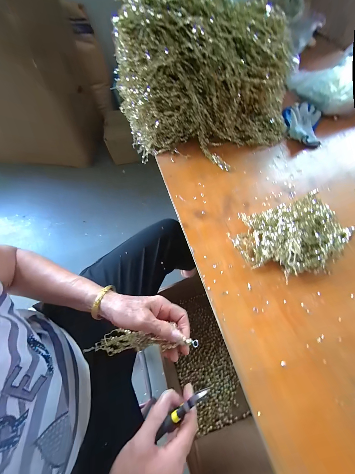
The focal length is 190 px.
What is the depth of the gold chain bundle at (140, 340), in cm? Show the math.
Edge pixels: (83, 349), (197, 339)
True size: about 18.9 cm
Size in pixels = sqrt((197 - 83)^2 + (349 - 339)^2) = 114 px
Distance = focal length * true size / size in pixels = 190 * 18.9 / 114 = 31.5 cm
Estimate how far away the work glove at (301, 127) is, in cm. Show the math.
Edge pixels: (305, 101), (306, 147)
True size: about 12.7 cm
Size in pixels = sqrt((306 - 305)^2 + (147 - 101)^2) = 46 px
Distance = focal length * true size / size in pixels = 190 * 12.7 / 46 = 52.5 cm
